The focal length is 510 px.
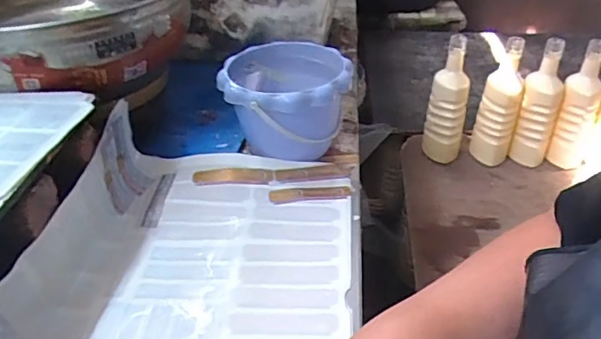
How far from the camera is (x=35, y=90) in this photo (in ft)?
1.719

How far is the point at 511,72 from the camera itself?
1003mm

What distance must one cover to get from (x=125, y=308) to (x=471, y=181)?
789 mm

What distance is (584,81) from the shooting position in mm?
1031

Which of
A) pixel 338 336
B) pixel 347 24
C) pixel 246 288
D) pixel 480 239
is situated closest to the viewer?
pixel 338 336

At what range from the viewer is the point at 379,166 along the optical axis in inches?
51.66

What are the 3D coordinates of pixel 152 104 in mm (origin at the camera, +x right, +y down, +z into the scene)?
(-194, -85, 674)

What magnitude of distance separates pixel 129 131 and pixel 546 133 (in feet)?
2.738

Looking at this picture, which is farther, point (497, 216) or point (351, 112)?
point (497, 216)

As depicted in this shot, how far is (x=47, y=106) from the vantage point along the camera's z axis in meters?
0.498

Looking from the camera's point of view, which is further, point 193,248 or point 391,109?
point 391,109

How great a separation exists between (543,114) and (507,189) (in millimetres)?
165

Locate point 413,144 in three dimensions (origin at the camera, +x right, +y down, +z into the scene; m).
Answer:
(0.258, -0.057, 1.175)

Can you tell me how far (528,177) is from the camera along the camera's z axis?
3.488ft

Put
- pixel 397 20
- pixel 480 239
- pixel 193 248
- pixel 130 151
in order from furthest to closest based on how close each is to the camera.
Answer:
pixel 397 20, pixel 480 239, pixel 130 151, pixel 193 248

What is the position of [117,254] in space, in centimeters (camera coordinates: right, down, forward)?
(-18.6, 8.7, 52.4)

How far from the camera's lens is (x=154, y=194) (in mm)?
580

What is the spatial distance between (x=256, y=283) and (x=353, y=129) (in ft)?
0.959

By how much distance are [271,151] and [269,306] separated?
21.9 cm

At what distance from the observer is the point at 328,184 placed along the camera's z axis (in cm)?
59.6

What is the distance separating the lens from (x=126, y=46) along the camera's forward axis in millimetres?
533

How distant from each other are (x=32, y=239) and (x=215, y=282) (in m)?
0.161
